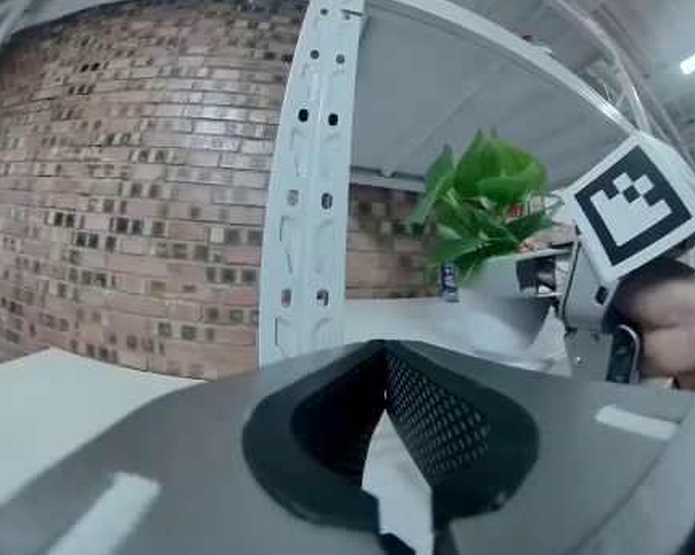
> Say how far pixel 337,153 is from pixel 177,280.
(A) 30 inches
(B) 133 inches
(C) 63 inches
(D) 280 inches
(A)
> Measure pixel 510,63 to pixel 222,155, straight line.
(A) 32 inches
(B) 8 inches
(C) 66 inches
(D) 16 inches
(A)
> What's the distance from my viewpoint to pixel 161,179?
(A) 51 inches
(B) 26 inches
(B)
